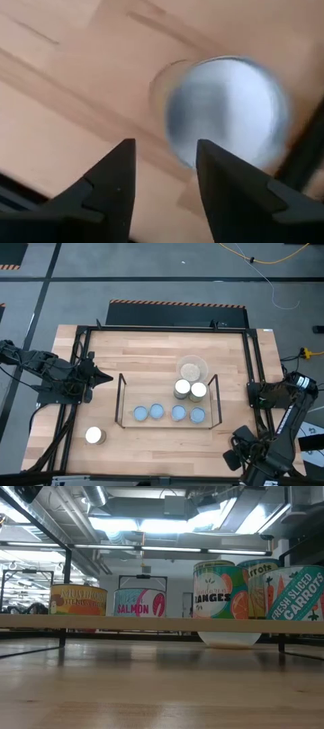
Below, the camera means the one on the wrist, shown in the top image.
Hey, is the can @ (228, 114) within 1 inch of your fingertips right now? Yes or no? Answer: No
